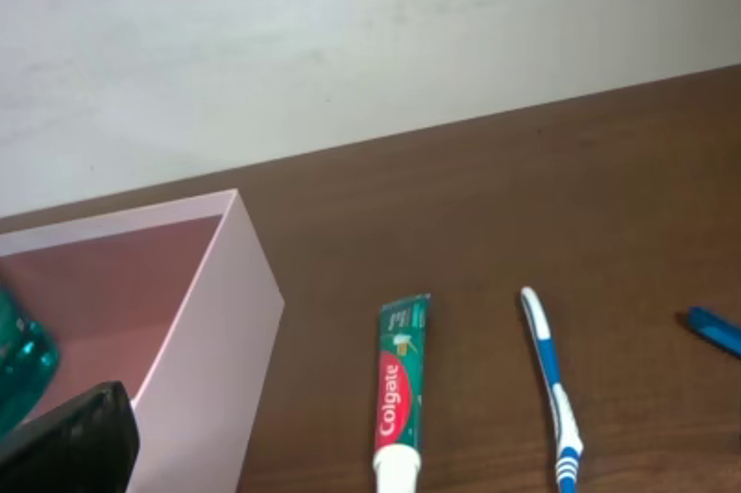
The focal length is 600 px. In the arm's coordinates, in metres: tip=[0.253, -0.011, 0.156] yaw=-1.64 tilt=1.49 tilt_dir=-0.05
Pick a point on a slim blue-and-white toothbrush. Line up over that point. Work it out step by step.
Slim blue-and-white toothbrush: at (568, 438)
Spot straight below the gripper: below the picture
Offset right in the picture ≈ 0.033 m
Offset up in the picture ≈ 0.111 m
Picture right, in the arm's axes = (cos(yaw), sin(yaw)) = (cos(-1.64), sin(-1.64)) = (-0.069, -0.998)
Picture up, in the arm's axes = (-sin(yaw), cos(yaw)) = (0.998, -0.069)
Move = offset right × picture right + offset up × picture up = 0.033 × (-0.069, -0.998) + 0.111 × (0.998, -0.069) = (0.109, -0.041) m
New position = tip + move = (0.253, -0.011) + (0.109, -0.041) = (0.362, -0.052) m
Length of the move = √(0.109² + (-0.041)²) = 0.116 m
Lined up before the move (within 0.02 m)? 0.116 ≥ 0.02, so no
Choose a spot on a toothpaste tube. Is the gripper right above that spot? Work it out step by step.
Toothpaste tube: at (403, 314)
Spot straight below the gripper: below the picture
Offset right in the picture ≈ -0.044 m
Offset up in the picture ≈ 0.210 m
Picture right, in the arm's axes = (cos(yaw), sin(yaw)) = (cos(-1.64), sin(-1.64)) = (-0.069, -0.998)
Picture up, in the arm's axes = (-sin(yaw), cos(yaw)) = (0.998, -0.069)
Move = offset right × picture right + offset up × picture up = -0.044 × (-0.069, -0.998) + 0.210 × (0.998, -0.069) = (0.213, 0.029) m
New position = tip + move = (0.253, -0.011) + (0.213, 0.029) = (0.466, 0.018) m
Length of the move = √(0.213² + 0.029²) = 0.215 m
Lined up (within 0.02 m)? 0.215 ≥ 0.02, so no
